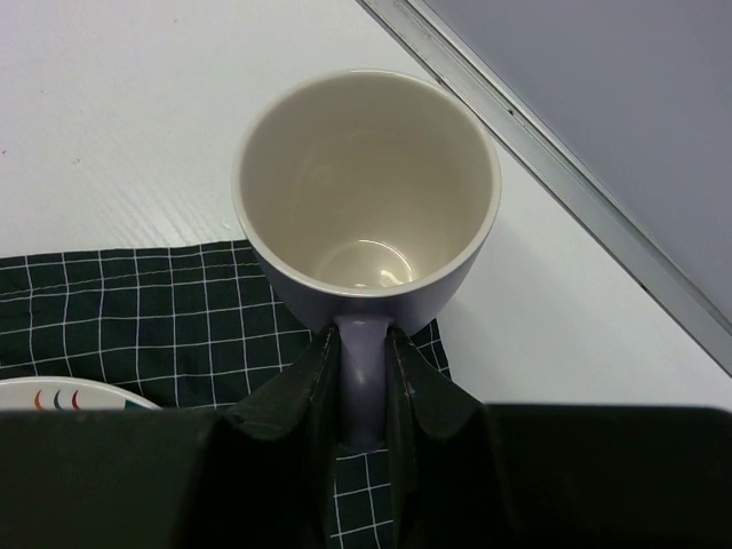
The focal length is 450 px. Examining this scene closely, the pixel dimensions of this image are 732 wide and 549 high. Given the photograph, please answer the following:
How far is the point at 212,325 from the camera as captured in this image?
0.231 m

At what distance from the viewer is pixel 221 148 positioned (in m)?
0.271

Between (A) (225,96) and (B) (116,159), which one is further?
(A) (225,96)

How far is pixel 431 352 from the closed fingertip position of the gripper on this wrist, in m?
0.106

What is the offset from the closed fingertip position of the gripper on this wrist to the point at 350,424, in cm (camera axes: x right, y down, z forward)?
(-0.3, 2.0, -2.7)

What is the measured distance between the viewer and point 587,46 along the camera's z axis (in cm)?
25.1

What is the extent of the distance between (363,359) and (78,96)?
25.9 centimetres

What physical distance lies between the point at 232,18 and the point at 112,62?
83 millimetres

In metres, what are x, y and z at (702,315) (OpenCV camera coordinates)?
(0.222, 0.027, 0.289)

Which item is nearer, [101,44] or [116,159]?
[116,159]

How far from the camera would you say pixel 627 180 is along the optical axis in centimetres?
28.6

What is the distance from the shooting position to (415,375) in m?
0.098

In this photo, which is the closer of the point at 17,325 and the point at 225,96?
the point at 17,325

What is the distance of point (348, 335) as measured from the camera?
0.427 feet

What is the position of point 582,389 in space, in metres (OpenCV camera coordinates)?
(0.125, 0.066, 0.252)

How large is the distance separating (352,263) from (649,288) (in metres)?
0.208

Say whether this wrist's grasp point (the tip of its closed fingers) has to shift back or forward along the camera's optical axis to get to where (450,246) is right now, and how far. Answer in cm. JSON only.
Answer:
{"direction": "forward", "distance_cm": 2.0}

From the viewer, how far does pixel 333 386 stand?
10.6 cm

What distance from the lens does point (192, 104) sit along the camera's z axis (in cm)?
27.7

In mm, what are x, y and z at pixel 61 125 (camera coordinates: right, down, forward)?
(-177, -87, 262)

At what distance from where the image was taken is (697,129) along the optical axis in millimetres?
233

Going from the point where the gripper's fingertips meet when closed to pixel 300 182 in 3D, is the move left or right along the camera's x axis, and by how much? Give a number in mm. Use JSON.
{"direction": "left", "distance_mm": 23}

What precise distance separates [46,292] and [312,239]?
0.479 ft

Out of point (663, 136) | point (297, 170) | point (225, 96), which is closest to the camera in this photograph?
point (297, 170)

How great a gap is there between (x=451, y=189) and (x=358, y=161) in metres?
0.038

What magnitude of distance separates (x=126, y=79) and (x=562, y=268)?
0.963 feet

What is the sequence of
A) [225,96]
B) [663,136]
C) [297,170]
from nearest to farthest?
[297,170]
[663,136]
[225,96]
